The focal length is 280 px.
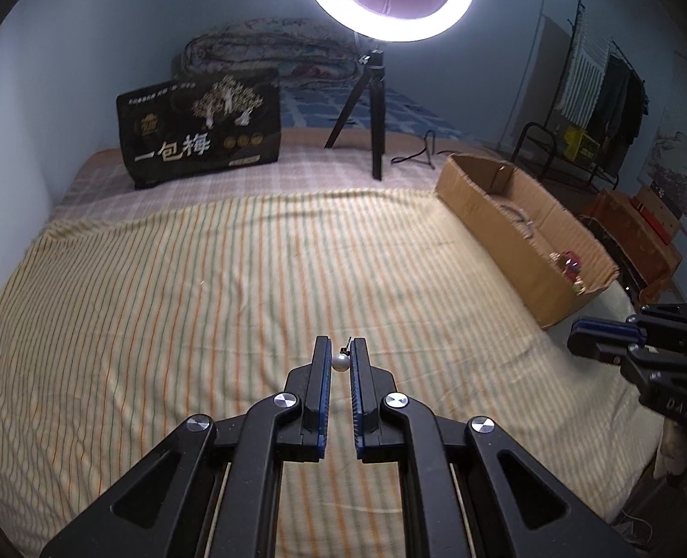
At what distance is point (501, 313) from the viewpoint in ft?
0.81

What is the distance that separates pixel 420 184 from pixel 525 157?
7.278 ft

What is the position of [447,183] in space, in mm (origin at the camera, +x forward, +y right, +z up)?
(347, 141, 128)

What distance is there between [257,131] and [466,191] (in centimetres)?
29.2

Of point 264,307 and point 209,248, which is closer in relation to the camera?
point 264,307

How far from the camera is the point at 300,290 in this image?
0.23 meters

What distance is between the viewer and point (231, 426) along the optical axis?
71mm

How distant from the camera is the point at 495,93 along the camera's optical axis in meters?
1.47

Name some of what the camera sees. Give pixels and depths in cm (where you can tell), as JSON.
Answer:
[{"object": "black tripod", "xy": [376, 119], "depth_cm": 36.4}, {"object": "black printed bag", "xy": [201, 128], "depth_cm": 30.6}, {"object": "clothes rack", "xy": [606, 96]}, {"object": "small pearl earring", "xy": [340, 361], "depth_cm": 11.6}, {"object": "striped bedspread", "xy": [201, 283], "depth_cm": 22.3}]

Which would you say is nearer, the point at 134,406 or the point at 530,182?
the point at 134,406

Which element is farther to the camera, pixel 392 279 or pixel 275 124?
pixel 275 124

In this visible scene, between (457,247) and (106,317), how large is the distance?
0.37m

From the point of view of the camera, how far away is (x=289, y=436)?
68 millimetres

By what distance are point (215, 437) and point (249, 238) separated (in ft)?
0.75

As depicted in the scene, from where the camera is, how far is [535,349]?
22.2 centimetres

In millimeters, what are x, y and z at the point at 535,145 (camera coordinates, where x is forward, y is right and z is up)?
(1791, 1661, 1130)

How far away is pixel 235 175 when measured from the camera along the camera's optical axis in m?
0.35

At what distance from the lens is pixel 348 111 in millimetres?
395
